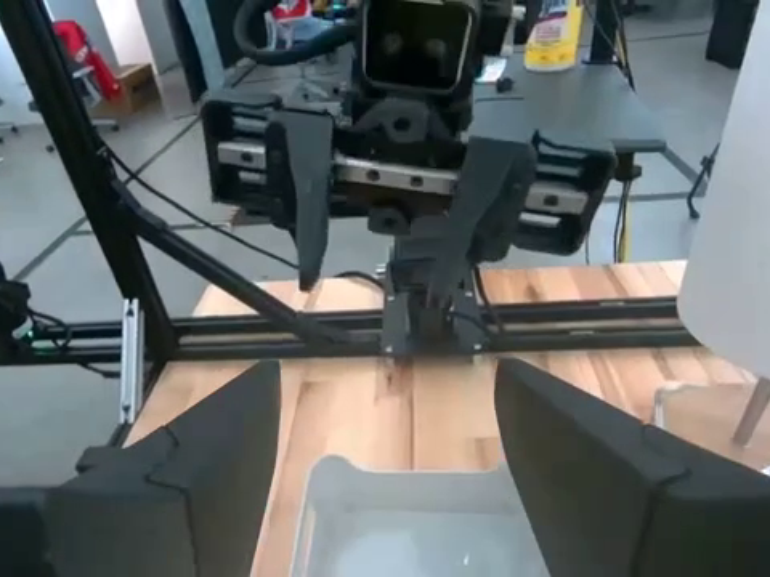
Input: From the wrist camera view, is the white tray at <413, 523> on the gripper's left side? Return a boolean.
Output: False
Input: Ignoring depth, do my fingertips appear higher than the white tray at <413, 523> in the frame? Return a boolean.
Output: True.
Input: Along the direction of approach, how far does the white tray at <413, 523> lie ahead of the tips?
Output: 26.9 centimetres.
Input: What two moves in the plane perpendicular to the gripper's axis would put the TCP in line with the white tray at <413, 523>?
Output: 5.3 centimetres to the right, 30.5 centimetres down.
